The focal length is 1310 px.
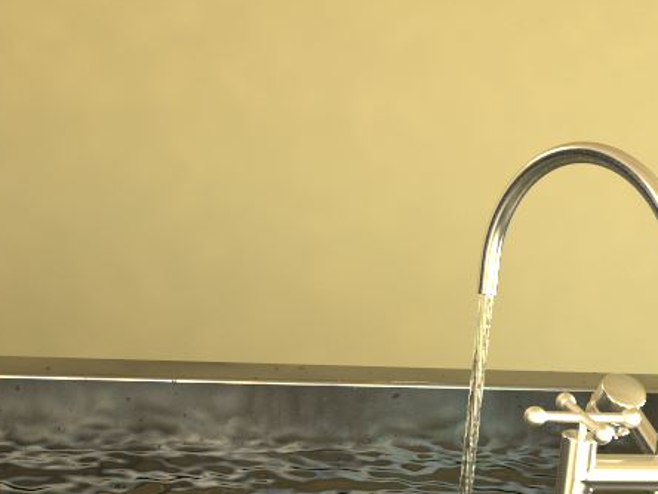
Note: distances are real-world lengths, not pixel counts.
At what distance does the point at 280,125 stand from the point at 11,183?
868 mm

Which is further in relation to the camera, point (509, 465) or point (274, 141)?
point (274, 141)

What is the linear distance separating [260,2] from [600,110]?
1233 mm

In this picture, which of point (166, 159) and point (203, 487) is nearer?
point (203, 487)

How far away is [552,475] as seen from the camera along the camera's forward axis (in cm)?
200

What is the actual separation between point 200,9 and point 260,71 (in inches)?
10.6

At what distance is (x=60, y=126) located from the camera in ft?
13.8

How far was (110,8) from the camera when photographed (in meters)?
4.17

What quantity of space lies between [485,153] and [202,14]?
41.5 inches

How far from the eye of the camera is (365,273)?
176 inches

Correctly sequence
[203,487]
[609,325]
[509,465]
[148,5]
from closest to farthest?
[203,487] → [509,465] → [148,5] → [609,325]

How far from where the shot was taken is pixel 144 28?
13.8 feet

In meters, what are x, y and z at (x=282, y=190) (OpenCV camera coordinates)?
(-0.15, -0.19, 4.37)

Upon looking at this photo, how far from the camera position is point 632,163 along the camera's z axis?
1.11 meters

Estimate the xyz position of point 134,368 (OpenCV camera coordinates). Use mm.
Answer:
(-290, 182, 1991)

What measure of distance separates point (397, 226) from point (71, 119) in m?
1.12

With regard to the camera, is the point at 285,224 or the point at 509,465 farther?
the point at 285,224

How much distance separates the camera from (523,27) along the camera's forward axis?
441 cm

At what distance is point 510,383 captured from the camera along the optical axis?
81.6 inches

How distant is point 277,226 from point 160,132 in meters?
0.49

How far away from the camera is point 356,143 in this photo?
14.4ft

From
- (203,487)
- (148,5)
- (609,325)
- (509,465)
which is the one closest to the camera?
(203,487)

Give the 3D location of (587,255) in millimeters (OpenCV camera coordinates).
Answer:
(916, 31, 4605)
